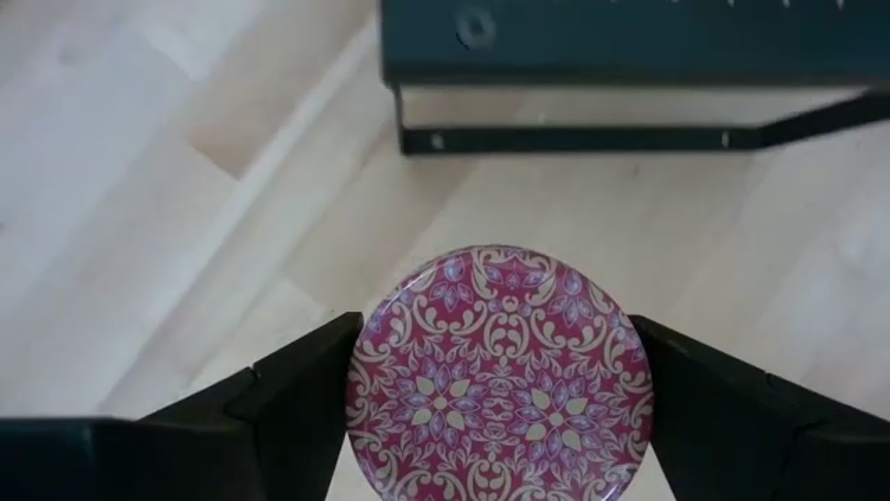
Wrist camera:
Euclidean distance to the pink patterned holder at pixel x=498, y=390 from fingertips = 0.025 m
